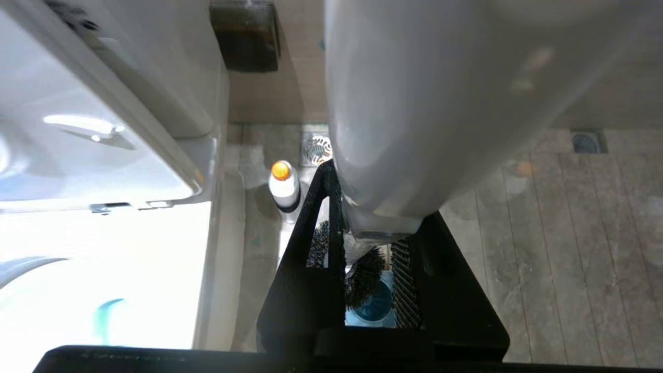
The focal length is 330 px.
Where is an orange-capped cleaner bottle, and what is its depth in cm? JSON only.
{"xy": [284, 187], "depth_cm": 62.8}
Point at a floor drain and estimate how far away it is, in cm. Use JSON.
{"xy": [317, 149], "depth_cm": 91.9}
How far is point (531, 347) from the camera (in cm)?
74.6
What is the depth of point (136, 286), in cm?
40.6
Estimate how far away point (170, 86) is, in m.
0.33
